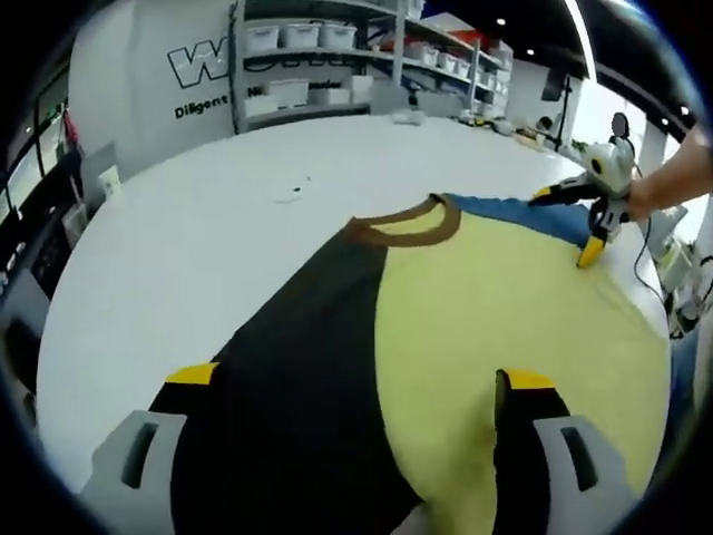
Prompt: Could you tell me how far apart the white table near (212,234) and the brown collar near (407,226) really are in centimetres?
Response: 20.4

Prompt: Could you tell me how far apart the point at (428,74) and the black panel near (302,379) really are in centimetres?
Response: 393.3

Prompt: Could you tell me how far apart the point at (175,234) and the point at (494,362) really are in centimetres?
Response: 33.4

